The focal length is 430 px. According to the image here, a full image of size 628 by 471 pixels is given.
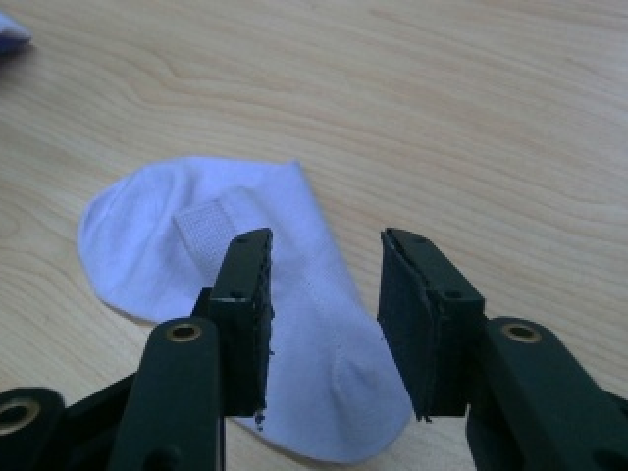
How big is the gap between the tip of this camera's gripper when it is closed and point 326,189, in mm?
82

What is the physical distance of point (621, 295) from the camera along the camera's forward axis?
162 mm

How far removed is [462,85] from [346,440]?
0.185 metres

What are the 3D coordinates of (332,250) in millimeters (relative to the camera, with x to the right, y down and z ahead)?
(7, 6, 161)

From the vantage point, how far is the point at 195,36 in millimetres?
255

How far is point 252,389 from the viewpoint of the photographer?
0.244 feet

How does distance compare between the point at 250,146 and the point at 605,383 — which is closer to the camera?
the point at 605,383

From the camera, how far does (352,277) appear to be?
16.6cm

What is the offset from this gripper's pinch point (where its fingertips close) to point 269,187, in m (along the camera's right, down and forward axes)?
(-0.022, -0.027, 0.066)

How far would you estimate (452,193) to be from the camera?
18.8 cm

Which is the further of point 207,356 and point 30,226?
point 30,226

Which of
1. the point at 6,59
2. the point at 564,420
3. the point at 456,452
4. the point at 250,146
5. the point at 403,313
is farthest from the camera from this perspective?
the point at 6,59

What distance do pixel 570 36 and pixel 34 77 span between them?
309 millimetres

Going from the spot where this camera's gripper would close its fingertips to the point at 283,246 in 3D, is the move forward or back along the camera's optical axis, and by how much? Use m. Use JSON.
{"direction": "forward", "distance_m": 0.047}

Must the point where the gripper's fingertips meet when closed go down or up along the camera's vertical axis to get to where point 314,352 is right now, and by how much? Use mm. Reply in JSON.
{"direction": "down", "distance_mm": 32}

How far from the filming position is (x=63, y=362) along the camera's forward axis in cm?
14.8

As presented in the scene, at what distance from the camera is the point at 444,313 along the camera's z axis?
71 millimetres

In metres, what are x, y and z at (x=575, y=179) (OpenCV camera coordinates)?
(0.115, -0.025, 0.192)

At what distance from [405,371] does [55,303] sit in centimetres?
14.1

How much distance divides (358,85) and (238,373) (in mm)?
190

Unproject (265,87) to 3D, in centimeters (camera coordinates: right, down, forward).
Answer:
(-2.6, -8.0, 22.9)

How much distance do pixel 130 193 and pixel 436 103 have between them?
155mm

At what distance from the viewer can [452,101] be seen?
0.725 feet

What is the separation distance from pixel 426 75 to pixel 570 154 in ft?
0.266

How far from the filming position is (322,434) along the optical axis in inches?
5.09

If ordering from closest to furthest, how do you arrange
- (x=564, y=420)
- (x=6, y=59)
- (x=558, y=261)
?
1. (x=564, y=420)
2. (x=558, y=261)
3. (x=6, y=59)

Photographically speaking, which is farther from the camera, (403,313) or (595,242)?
(595,242)
